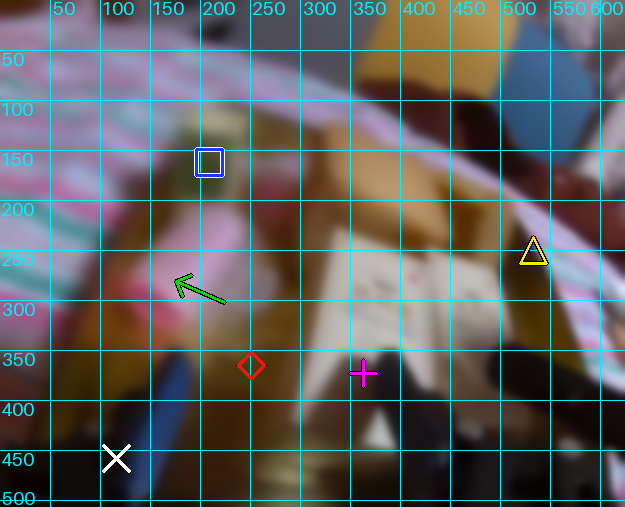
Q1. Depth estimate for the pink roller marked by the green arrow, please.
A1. Roughly 5.8 inches.

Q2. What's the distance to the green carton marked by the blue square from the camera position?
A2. 6.8 inches from the camera.

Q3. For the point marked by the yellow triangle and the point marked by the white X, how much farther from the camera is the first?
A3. About 7.9 inches.

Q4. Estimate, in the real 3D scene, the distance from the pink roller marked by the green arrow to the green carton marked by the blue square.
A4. Best guess: 2.5 inches.

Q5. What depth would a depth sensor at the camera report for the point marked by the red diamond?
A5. Roughly 6.6 inches.

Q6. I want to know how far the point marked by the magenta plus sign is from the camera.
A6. Looks like 4.8 inches.

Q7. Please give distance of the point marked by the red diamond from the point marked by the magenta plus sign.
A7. Somewhere around 2.6 inches.

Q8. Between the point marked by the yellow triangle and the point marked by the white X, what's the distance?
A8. Straight line: 11.9 inches.

